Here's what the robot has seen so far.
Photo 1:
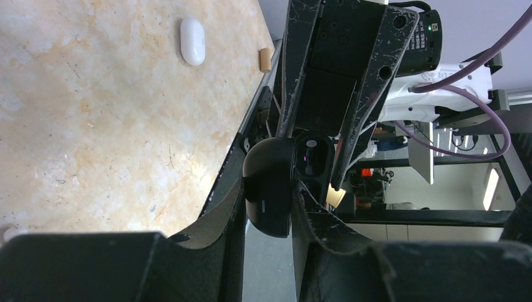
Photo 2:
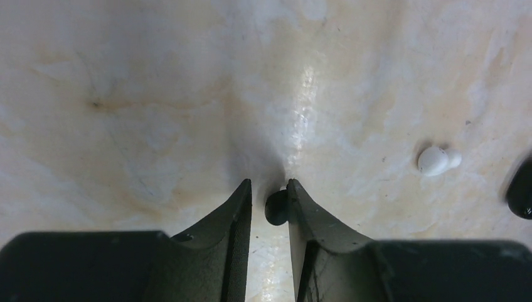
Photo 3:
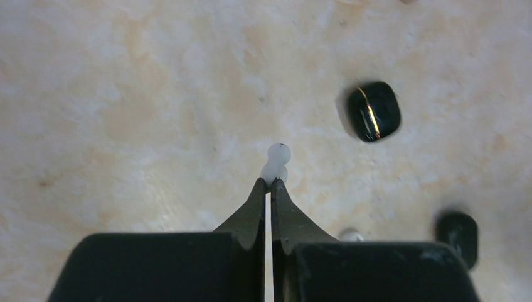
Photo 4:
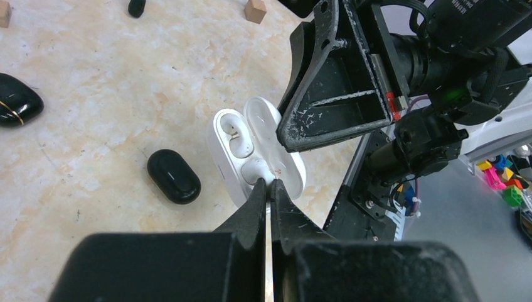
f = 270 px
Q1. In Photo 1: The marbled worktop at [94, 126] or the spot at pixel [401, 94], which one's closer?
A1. the marbled worktop at [94, 126]

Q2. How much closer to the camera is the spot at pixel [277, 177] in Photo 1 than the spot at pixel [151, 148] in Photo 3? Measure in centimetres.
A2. 12.1 centimetres

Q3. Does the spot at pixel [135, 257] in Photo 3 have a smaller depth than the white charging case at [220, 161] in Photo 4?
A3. yep

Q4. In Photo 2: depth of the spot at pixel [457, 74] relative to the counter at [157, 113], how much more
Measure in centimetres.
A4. 3.5 centimetres

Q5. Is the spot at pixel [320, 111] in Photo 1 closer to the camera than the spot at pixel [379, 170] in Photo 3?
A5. yep

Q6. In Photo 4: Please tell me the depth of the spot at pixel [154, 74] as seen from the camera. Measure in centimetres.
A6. 36.0 centimetres

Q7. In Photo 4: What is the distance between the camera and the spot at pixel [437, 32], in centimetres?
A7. 21.3 centimetres

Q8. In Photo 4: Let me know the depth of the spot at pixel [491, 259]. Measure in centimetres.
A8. 53.6 centimetres

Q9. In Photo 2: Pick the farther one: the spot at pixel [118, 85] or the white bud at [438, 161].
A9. the white bud at [438, 161]

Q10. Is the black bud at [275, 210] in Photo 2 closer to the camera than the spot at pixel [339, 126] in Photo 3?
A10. yep

